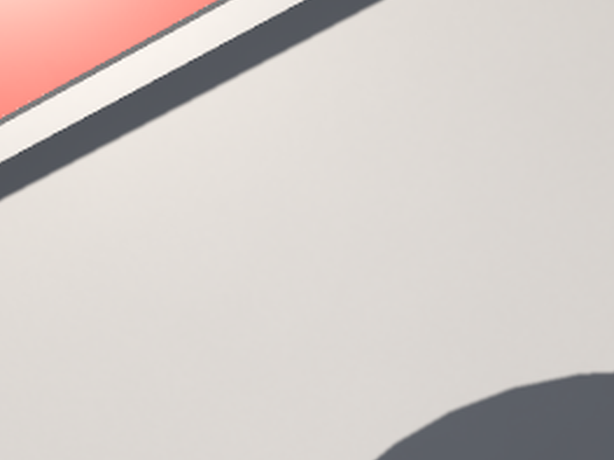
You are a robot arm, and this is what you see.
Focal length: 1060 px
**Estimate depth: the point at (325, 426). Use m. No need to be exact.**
0.11m

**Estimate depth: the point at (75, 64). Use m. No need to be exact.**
0.10m

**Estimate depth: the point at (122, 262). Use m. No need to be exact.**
0.10m

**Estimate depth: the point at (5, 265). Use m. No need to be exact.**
0.11m

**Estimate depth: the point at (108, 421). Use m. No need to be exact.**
0.11m

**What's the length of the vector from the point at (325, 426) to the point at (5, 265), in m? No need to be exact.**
0.04m

